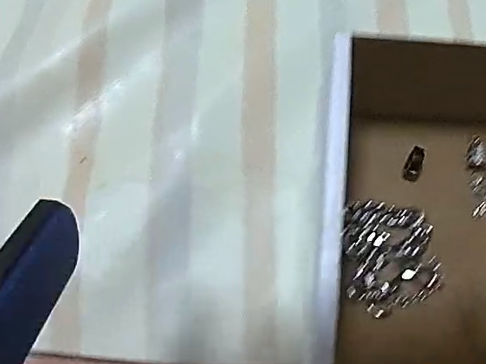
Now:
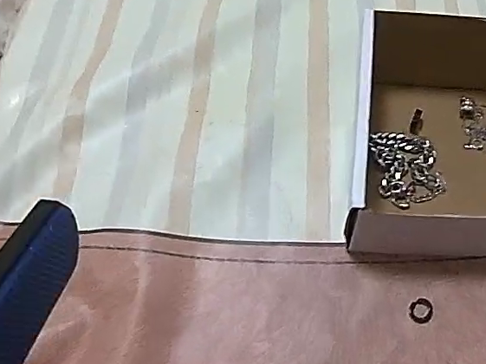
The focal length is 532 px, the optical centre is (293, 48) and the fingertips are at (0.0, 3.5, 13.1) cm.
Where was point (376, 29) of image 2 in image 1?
[354, 62]
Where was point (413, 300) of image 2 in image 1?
out of view
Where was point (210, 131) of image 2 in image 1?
[100, 192]
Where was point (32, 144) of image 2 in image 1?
out of view
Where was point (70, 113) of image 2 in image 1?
out of view
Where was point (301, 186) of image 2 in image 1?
[236, 286]
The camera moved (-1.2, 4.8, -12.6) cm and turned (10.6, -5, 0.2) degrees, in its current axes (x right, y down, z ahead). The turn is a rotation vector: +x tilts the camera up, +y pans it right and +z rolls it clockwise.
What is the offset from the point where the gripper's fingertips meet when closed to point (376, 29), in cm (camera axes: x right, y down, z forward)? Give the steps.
Match in image 1: (354, 62)
Lens distortion: small
Corrected for the turn = (354, 62) rotated by (-10.6, 5, -0.2) degrees = (404, 163)
Shift in y = 163 - 29 = 134 px
Pixels from centre = 163 - 48 = 115 px
Depth = (focal length · move down - pixels from centre · move ahead) / shift = (532 · 4.8 - 115 · (-12.6)) / 134 = (2553.6 - (-1449)) / 134 = 4002.6 / 134 = 29.9 cm
Right of the camera = (x - centre x) · depth / focal length = (376 - 293) · 29.9 / 532 = 4.7 cm
Down from the camera = (y - centre y) · depth / focal length = (29 - 48) · 29.9 / 532 = -1.1 cm
From the fingertips = (right, down, depth) - fingertips = (4.7, -1.1, 29.9) - (0.0, 3.5, 13.1) = (4.7, -4.6, 16.8) cm
Would the fingertips close on that exact spot? no
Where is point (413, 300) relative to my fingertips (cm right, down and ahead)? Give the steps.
Match in image 1: out of view, so can't triangulate
Depth ≈ 25.8 cm
Right of the camera ≈ 6.4 cm
Down from the camera ≈ 13.5 cm
From the fingertips = (right, down, depth) - fingertips = (6.4, 13.5, 25.8) - (0.0, 3.5, 13.1) = (6.4, 10.0, 12.7) cm
Would the fingertips close on that exact spot? no
